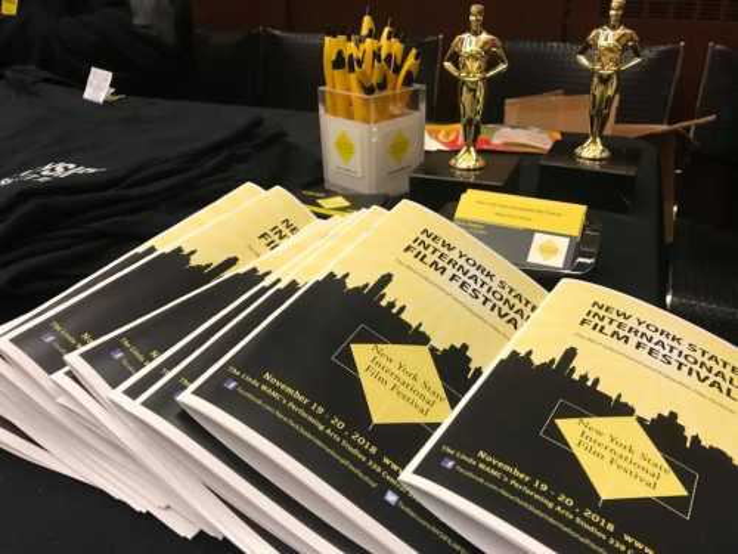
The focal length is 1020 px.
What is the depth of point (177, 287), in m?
0.782
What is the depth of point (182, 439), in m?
0.629
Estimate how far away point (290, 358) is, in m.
0.672
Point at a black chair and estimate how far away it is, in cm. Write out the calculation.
Location: (576, 80)
Endpoints: (496, 79), (676, 83)
Size in pixels = sqrt((676 - 496)**2 + (83 - 79)**2) = 180 px
Actual size ~ 35.1 cm
Depth = focal length * actual size / size in pixels = 1020 * 35.1 / 180 = 198.9 cm
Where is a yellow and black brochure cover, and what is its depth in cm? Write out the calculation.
Location: (186, 313)
Endpoints: (74, 367), (331, 225)
Size in pixels = sqrt((331 - 74)**2 + (367 - 225)**2) = 294 px
Actual size ~ 20.8 cm
Depth = focal length * actual size / size in pixels = 1020 * 20.8 / 294 = 72.2 cm
